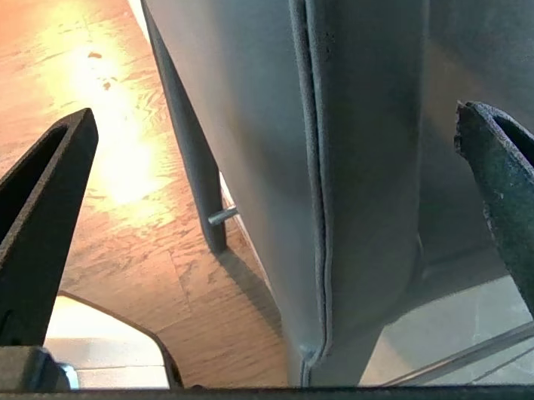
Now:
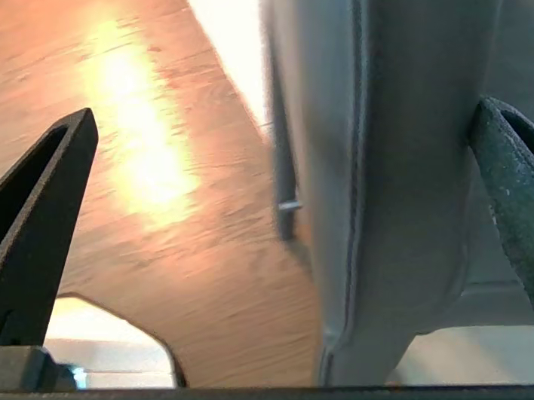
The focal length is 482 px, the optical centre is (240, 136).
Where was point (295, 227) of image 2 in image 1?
[227, 238]
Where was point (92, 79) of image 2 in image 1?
[31, 88]
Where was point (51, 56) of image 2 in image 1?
out of view
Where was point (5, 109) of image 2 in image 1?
out of view
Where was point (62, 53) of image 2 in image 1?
[2, 61]
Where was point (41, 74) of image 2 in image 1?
out of view
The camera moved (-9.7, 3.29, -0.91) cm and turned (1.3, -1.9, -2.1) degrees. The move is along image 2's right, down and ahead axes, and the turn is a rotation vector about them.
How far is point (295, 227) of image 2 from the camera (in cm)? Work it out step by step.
In image 1: (227, 238)
Lens distortion: small
Without the rotation = (227, 238) rotated by (-1.3, 1.9, 2.1) degrees = (239, 249)
Disparity in x = 239 − 295 = -56 px
Pixels from centre = 239 − 240 = -1 px
Depth = (focal length × move right − pixels from centre × move ahead) ÷ disparity = (482 × (-9.7) − (-1) × (-0.91)) ÷ (-56) = (-4675.4 − 0.91) ÷ (-56) = -4676.31 ÷ (-56) = 83.5 cm
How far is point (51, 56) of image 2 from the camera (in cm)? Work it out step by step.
In image 1: out of view, so can't triangulate
Depth ≈ 124.9 cm
